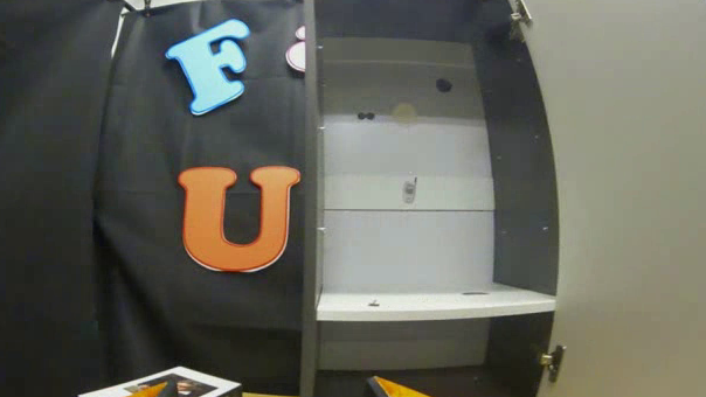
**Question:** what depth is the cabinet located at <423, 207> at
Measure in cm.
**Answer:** Approximately 74 centimeters.

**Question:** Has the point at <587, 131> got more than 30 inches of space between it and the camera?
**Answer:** No.

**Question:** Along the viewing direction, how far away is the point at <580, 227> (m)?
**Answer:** 0.41 meters.

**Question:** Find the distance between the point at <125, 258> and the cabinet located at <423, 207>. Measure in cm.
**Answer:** My estimate is 72 centimeters.

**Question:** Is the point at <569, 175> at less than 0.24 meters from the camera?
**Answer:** No.

